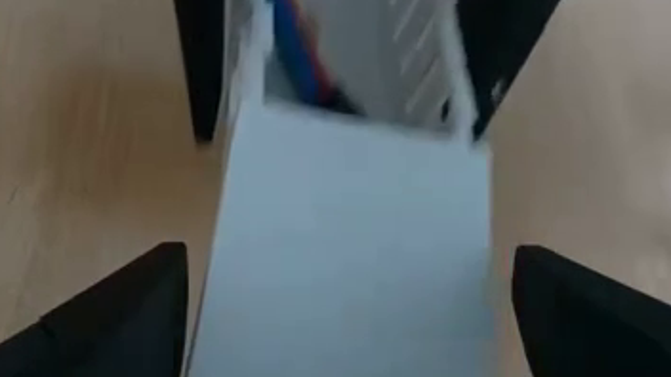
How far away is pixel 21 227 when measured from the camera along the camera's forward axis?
0.488 ft

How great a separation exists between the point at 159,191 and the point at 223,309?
59 millimetres

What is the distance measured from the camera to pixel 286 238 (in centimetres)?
12.2

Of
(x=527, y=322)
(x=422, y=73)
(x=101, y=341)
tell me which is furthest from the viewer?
(x=422, y=73)

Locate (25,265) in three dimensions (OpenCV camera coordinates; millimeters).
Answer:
(-74, 18, 145)

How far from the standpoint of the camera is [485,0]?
0.529 ft

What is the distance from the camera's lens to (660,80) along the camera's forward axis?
226mm

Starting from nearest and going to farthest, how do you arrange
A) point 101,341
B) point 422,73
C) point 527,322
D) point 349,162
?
point 101,341
point 527,322
point 349,162
point 422,73

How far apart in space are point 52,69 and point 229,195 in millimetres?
85

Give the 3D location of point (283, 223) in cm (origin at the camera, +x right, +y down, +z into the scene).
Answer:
(-1.0, 0.7, 12.3)

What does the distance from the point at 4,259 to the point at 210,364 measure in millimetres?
68

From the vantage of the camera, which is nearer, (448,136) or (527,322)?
(527,322)

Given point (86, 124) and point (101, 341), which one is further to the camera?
point (86, 124)

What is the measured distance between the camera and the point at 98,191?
0.158m

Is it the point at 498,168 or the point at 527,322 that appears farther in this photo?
the point at 498,168

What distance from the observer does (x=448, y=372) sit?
0.120m

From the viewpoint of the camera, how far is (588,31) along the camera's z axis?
230 millimetres

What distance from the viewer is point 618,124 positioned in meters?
0.210

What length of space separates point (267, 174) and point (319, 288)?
25mm

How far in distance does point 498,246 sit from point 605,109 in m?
0.070

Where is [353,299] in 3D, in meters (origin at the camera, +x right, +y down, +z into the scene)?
(0.003, 0.021, 0.121)

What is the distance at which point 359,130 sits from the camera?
133 millimetres
